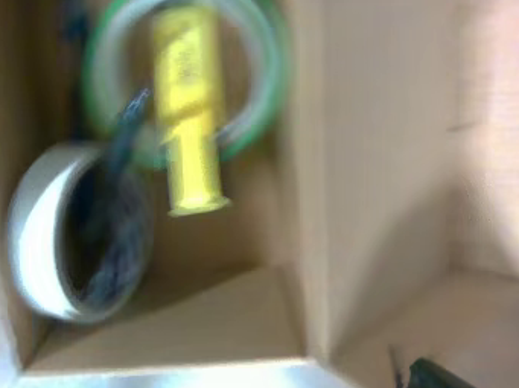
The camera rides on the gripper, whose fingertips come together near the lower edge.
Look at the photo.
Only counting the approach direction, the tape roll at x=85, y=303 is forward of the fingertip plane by 13.2 cm.
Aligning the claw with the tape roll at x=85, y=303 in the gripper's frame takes 5.7 cm to the left and 7.8 cm down.
